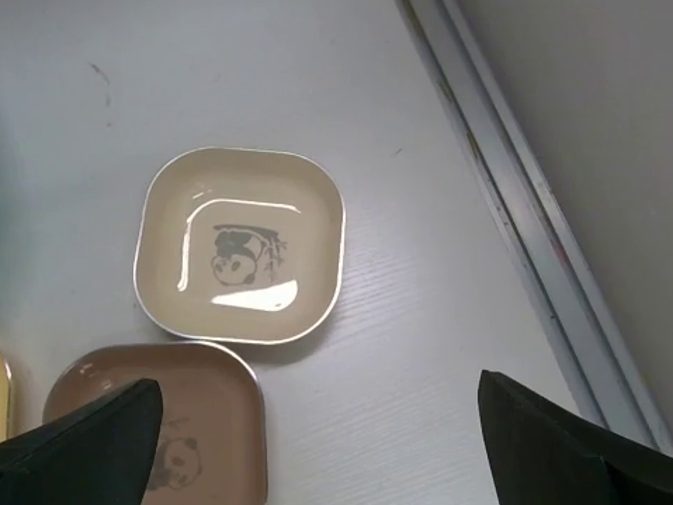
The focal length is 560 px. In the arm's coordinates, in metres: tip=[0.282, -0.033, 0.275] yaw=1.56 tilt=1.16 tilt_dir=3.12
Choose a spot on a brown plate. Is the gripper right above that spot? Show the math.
Brown plate: pixel (205, 495)
Going straight down, the gripper lands at: (322, 445)
Gap right in the image: about -0.079 m
Gap up in the image: about -0.034 m
Image right, in the arm's axes = (cos(yaw), sin(yaw)) = (cos(1.56), sin(1.56)) = (0.011, 1.000)
Image up, in the arm's axes = (-sin(yaw), cos(yaw)) = (-1.000, 0.011)
Move = gap right * image right + gap up * image up = -0.079 * (0.011, 1.000) + (-0.034) * (-1.000, 0.011) = (0.033, -0.079) m
Target = tip + move = (0.282, -0.033) + (0.033, -0.079) = (0.315, -0.112) m
Length of the move = sqrt(0.033^2 + (-0.079)^2) = 0.086 m
Lined up (within 0.02 m)? 0.086 >= 0.02, so no
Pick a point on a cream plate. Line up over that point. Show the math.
Cream plate: pixel (243, 227)
Going straight down, the gripper lands at: (322, 445)
Gap right in the image: about -0.060 m
Gap up in the image: about 0.162 m
Image right, in the arm's axes = (cos(yaw), sin(yaw)) = (cos(1.56), sin(1.56)) = (0.011, 1.000)
Image up, in the arm's axes = (-sin(yaw), cos(yaw)) = (-1.000, 0.011)
Move = gap right * image right + gap up * image up = -0.060 * (0.011, 1.000) + 0.162 * (-1.000, 0.011) = (-0.163, -0.058) m
Target = tip + move = (0.282, -0.033) + (-0.163, -0.058) = (0.119, -0.091) m
Length of the move = sqrt((-0.163)^2 + (-0.058)^2) = 0.173 m
Lined up already (within 0.02 m)? 0.173 >= 0.02, so no
